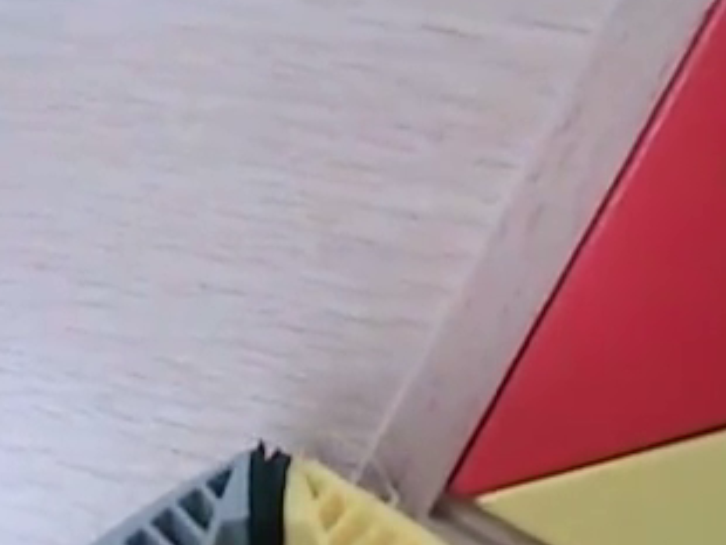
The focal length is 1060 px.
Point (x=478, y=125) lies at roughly 5 inches from the camera.
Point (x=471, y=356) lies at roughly 5 inches from the camera.
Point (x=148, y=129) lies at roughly 5 inches from the camera.
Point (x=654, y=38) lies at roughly 5 inches from the camera.
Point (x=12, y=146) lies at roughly 5 inches from the camera.
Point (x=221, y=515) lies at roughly 4 inches from the camera.
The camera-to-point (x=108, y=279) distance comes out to 5 inches.
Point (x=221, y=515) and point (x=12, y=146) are 2 inches apart.
